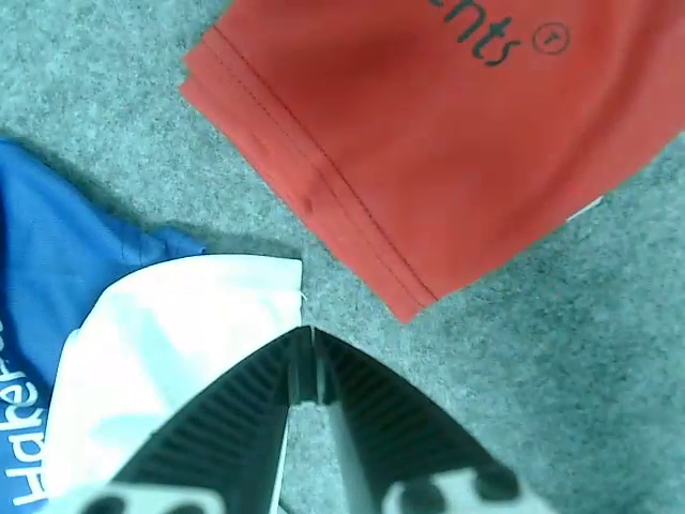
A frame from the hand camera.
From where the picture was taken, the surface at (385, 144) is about 183 millimetres away.
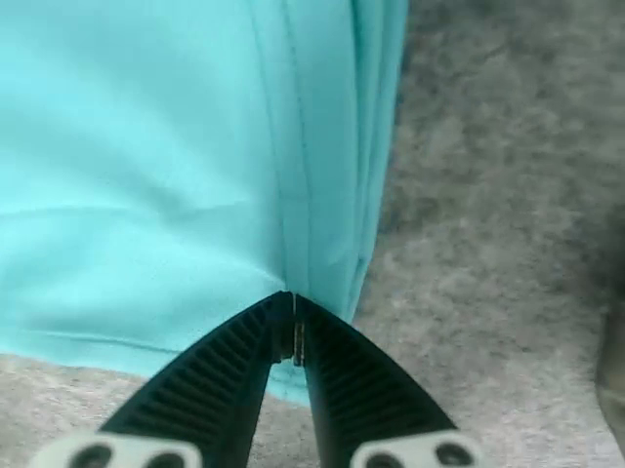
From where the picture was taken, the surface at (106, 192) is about 119 millimetres away.
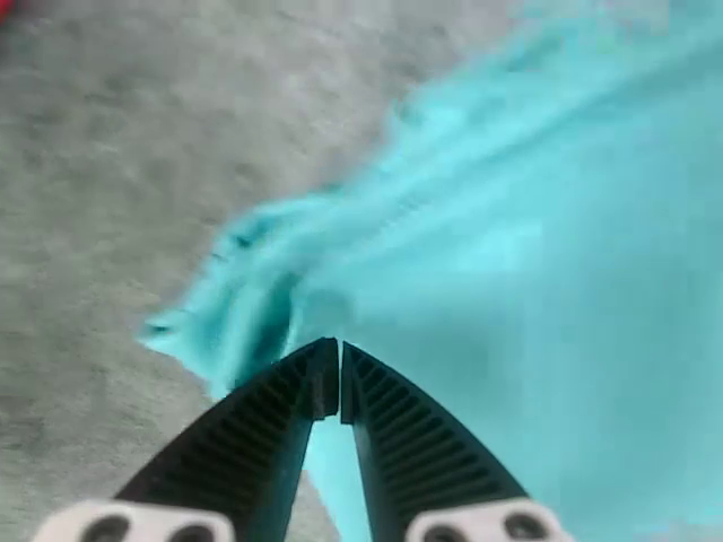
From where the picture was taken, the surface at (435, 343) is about 153 millimetres away.
